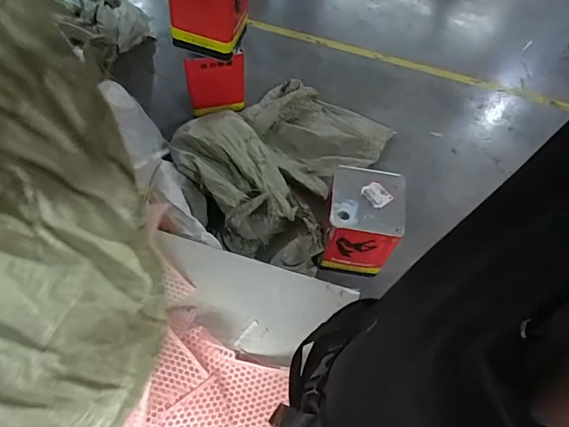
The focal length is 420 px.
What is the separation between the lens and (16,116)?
304 mm

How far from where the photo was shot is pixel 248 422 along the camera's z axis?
62.3cm

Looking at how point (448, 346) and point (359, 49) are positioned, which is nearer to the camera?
point (448, 346)

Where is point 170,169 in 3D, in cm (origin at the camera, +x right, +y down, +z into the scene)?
(-37.6, -14.4, 140.5)

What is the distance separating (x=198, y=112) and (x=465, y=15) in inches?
64.45

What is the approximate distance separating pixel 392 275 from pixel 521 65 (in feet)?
4.333

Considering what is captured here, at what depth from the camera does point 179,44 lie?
1.521 metres

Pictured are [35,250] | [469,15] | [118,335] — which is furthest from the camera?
[469,15]

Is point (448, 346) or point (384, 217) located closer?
point (448, 346)

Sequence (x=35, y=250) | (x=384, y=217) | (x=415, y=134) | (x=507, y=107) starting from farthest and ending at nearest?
(x=507, y=107) > (x=415, y=134) > (x=384, y=217) > (x=35, y=250)

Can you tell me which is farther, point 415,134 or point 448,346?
point 415,134

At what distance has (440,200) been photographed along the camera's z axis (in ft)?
5.586

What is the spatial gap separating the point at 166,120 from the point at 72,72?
5.090 feet

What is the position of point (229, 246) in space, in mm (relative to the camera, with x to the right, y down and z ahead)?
(-190, 113, 1451)

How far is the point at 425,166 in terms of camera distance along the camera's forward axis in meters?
1.756

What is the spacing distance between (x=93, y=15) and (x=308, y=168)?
0.965 m

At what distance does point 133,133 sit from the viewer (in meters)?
1.510

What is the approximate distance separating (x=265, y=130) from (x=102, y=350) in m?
1.429

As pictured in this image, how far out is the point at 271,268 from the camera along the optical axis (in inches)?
29.61

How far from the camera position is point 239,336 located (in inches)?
27.21

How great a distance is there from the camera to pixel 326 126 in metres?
1.794

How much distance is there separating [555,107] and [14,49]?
2.363m

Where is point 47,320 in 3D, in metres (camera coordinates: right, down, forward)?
(-0.197, 0.089, 0.352)
